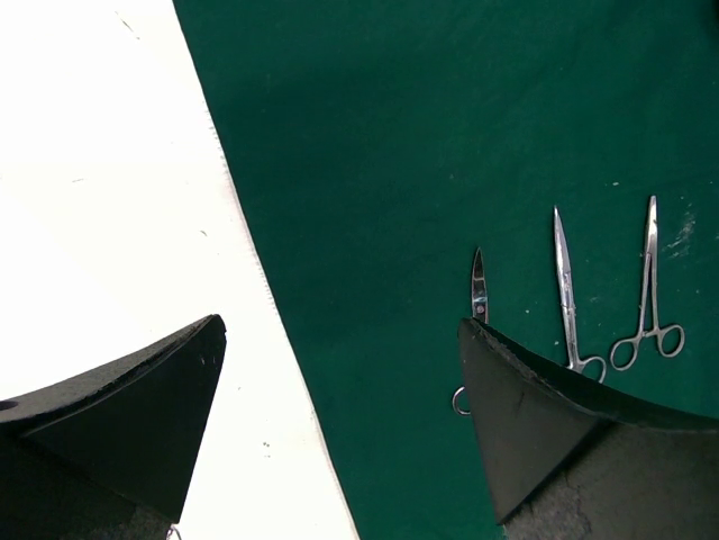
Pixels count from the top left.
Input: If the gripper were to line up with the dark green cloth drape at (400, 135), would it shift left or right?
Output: Right
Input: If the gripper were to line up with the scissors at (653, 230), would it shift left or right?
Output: Right
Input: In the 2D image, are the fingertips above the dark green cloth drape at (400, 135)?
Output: No
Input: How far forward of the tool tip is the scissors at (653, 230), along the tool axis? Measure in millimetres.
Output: 149 mm
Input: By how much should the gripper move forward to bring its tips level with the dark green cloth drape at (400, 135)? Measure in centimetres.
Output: 15.5 cm
